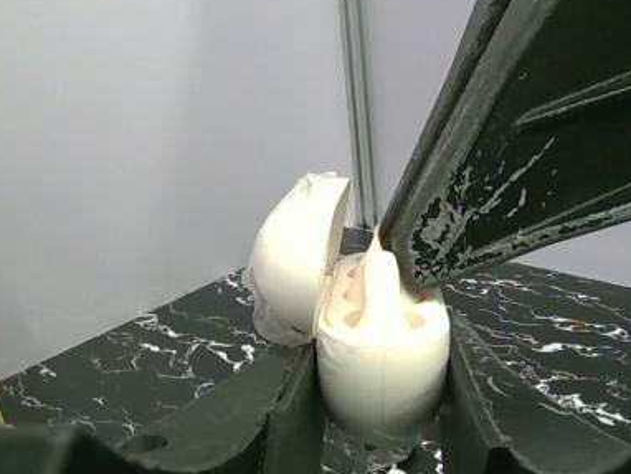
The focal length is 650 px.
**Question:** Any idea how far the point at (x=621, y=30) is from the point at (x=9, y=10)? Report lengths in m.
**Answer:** 0.696 metres.

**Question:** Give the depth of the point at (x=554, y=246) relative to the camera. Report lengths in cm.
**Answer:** 88.7 centimetres.

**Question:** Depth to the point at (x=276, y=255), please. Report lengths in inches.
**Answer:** 4.4 inches.

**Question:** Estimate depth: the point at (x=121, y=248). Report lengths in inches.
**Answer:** 32.1 inches.

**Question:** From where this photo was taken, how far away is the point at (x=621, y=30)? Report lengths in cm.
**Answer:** 11.0 centimetres.

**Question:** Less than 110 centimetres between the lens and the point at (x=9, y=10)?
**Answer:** Yes.

